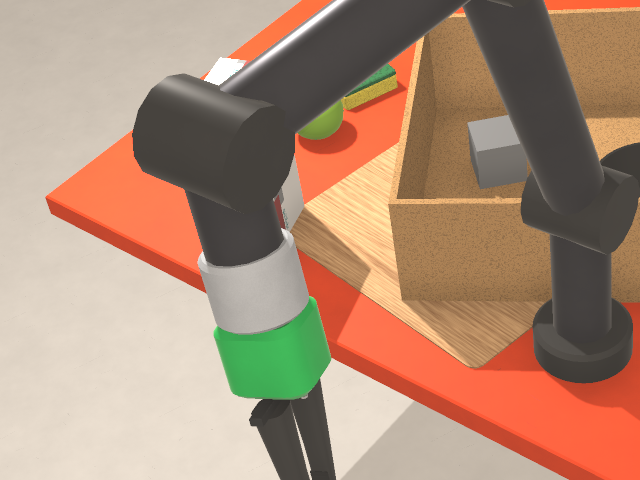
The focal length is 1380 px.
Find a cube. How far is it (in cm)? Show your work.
Location: (496, 152)
Edges: (491, 118), (503, 184)
Size in the image = √((503 - 491)² + (184 - 118)²) = 67 px
True size ≈ 6.8 cm
Depth = focal length · true size / size in the image = 1380 · 6.8 / 67 = 140.1 cm
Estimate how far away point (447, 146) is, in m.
1.456
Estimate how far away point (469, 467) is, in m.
2.052
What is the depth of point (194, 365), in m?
2.289
